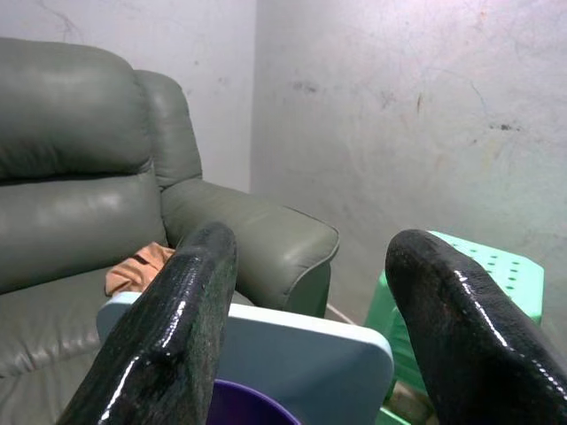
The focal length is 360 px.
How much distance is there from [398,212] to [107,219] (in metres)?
0.79

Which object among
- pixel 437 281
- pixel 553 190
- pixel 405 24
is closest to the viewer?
pixel 437 281

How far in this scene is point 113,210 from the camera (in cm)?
93.7

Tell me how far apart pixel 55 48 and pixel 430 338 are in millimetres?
1144

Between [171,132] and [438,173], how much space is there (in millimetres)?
779

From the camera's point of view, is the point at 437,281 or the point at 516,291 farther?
the point at 516,291

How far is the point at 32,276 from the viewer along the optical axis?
0.84 metres

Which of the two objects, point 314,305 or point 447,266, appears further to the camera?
point 314,305

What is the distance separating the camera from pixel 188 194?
1.03 meters

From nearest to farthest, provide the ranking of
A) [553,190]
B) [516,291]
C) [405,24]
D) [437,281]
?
1. [437,281]
2. [516,291]
3. [553,190]
4. [405,24]

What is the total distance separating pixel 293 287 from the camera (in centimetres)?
74.7

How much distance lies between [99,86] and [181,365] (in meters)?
1.05

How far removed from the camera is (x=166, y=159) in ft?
3.52

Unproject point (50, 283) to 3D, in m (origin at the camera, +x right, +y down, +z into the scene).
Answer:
(-0.558, 0.167, 0.846)

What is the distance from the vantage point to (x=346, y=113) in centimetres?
113.2

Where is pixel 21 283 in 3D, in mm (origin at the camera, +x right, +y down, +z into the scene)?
(-618, 164, 833)

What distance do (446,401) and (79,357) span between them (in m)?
0.73

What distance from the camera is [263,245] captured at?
81.9 centimetres

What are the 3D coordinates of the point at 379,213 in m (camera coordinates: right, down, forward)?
(0.285, 0.001, 1.085)

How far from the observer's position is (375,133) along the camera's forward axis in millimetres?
1058

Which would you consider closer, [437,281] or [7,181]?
[437,281]

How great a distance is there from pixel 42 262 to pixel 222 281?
3.133 ft

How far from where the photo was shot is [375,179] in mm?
1079
